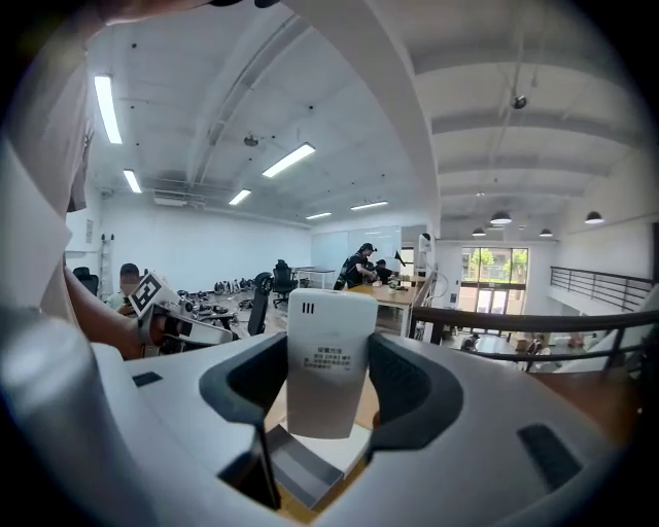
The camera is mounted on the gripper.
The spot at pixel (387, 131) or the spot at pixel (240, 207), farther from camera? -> spot at pixel (240, 207)
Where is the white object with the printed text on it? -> It is between the two dark jaws of the gripper.
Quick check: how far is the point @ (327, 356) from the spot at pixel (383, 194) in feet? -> 19.6
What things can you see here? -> There is a gripper, a white object with printed text, an open box, office chairs, tables, people, ceiling lights and a railing.
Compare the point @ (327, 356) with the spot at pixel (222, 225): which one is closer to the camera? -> point @ (327, 356)
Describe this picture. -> A wide-angle view of a bright, white-walled workspace shows a gripper in the foreground and people and furniture in the background.
